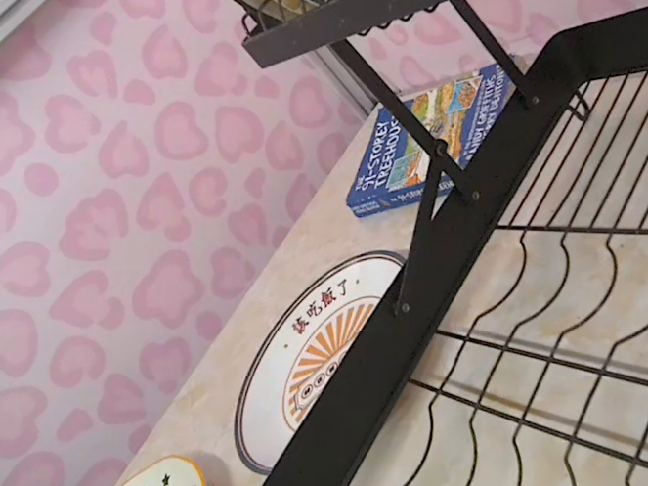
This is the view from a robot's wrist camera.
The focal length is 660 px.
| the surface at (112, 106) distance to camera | 802 mm |
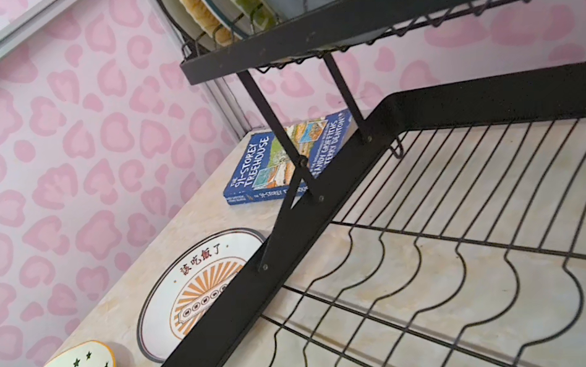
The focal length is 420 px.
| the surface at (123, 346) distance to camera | 523 mm |
